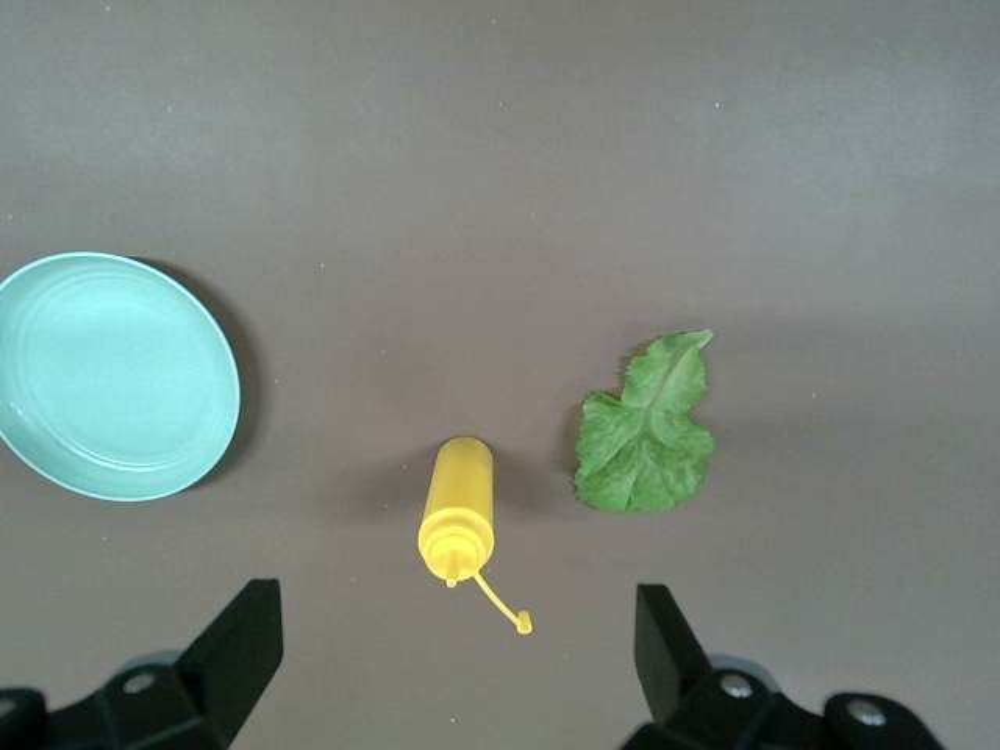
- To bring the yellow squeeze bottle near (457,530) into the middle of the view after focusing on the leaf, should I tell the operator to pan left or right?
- left
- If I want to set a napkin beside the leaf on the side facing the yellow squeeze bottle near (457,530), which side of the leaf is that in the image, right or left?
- left
